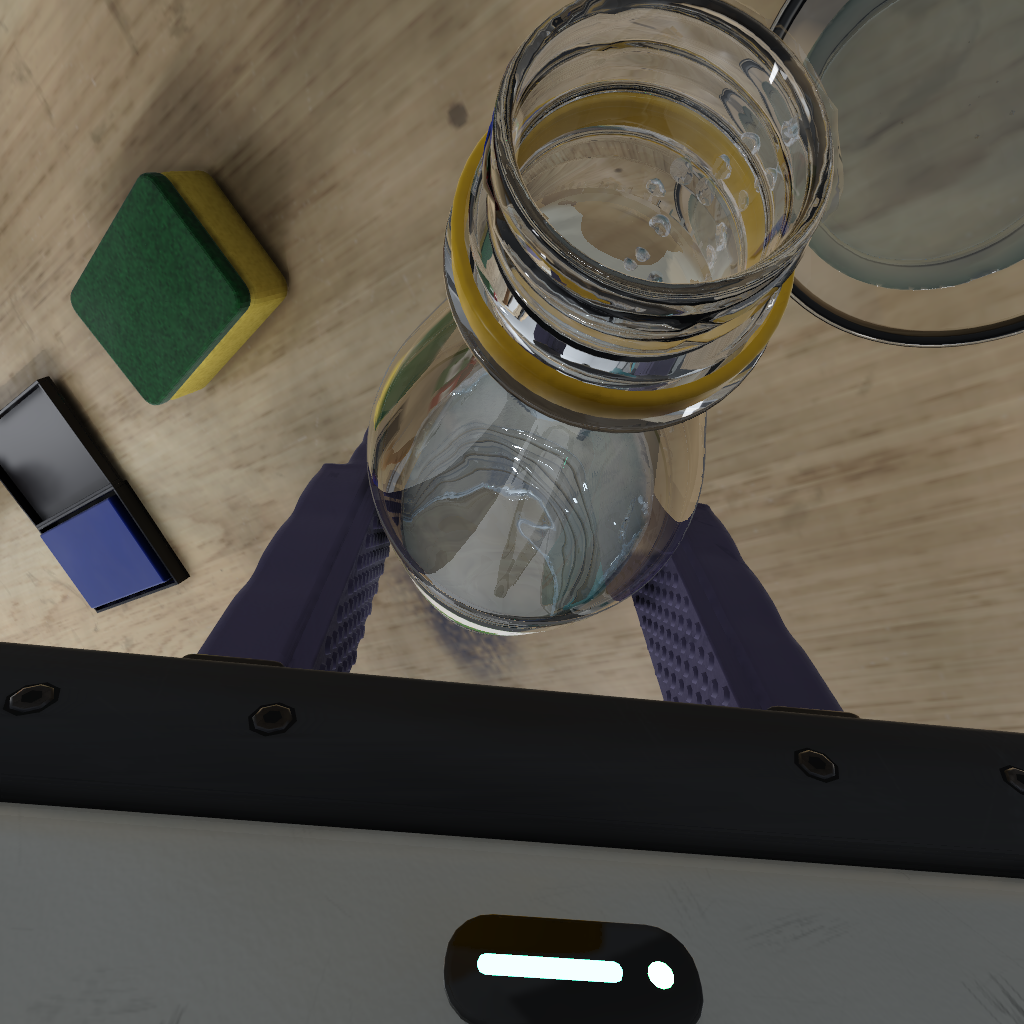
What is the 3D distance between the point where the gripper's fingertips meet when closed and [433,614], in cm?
17.7

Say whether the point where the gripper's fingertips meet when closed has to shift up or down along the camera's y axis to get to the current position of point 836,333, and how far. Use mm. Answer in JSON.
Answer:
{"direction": "up", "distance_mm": 44}

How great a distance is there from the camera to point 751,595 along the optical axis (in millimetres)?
127

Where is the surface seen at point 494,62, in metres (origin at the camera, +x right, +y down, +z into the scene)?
(-0.006, -0.154, 0.232)

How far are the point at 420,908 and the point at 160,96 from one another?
349mm

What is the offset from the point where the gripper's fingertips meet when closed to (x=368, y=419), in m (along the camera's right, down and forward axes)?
(-0.068, -0.029, 0.116)

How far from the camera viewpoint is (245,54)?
267 mm

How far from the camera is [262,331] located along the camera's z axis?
32.6cm

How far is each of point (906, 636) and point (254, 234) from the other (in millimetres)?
321

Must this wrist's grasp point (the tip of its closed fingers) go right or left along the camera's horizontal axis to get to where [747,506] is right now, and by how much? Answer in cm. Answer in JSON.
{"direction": "right", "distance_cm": 9.2}

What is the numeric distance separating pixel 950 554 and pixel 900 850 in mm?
214

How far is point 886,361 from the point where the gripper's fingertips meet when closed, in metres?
0.129

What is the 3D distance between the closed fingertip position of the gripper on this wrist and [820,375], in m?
0.114

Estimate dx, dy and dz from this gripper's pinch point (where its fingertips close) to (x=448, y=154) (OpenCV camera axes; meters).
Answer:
(-0.024, -0.118, 0.045)

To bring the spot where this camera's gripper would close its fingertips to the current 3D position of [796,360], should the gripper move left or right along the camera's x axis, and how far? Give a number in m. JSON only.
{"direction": "right", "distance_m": 0.099}

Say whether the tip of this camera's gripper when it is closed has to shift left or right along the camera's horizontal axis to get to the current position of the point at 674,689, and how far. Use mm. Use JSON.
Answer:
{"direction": "right", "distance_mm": 31}

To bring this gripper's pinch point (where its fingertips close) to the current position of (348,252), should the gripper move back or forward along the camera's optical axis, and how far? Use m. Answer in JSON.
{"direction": "forward", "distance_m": 0.080}

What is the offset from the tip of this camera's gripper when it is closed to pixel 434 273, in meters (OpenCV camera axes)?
(-0.031, -0.082, 0.068)

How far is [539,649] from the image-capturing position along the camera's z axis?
344mm

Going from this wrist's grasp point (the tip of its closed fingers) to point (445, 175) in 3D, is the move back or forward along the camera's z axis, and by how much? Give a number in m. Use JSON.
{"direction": "forward", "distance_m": 0.048}
